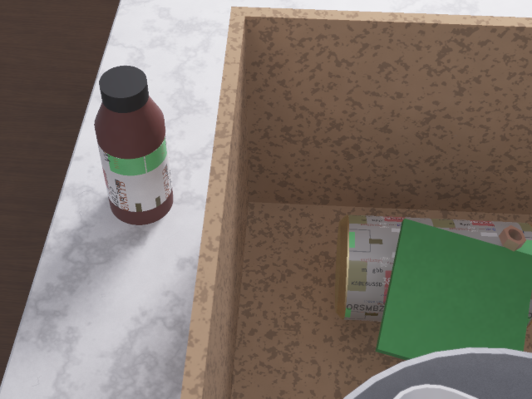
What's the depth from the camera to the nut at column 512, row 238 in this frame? Somewhere near 551 mm.
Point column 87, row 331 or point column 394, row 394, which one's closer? Point column 394, row 394 is in front.
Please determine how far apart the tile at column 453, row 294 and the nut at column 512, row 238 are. approx 56 mm
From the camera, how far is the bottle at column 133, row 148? The depth is 592 mm.
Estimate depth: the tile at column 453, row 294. I'd say 528 mm.
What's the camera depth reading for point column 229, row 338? 522 mm from the camera.
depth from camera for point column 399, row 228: The depth is 564 mm.
